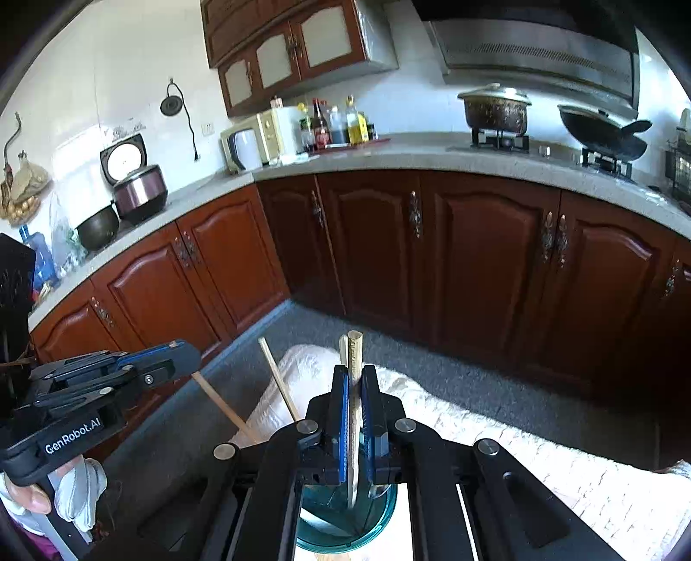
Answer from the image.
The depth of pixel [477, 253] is 70.2 centimetres.
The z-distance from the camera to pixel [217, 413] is 102.9 centimetres.
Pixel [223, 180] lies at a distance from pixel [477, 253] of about 114.5 centimetres.
